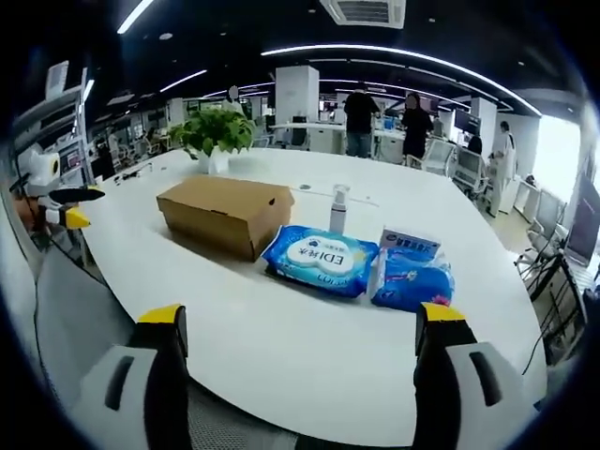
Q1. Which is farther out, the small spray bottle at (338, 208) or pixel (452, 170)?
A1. Pixel (452, 170).

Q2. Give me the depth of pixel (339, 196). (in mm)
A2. 343mm.

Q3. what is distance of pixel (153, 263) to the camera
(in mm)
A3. 322mm.

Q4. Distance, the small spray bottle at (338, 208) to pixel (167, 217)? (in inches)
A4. 15.9in.

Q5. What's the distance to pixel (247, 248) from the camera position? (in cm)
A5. 34.1cm.

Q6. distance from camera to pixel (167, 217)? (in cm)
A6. 41.2cm.

